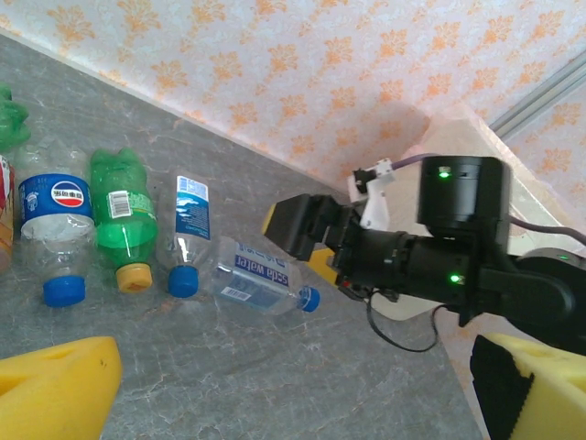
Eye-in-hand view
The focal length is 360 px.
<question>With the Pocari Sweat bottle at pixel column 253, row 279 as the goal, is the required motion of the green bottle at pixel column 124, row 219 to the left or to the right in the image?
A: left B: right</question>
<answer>B</answer>
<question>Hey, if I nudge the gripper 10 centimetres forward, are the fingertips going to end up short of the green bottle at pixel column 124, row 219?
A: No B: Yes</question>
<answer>B</answer>
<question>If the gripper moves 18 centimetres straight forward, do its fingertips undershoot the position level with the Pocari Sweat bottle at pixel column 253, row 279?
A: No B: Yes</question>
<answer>B</answer>
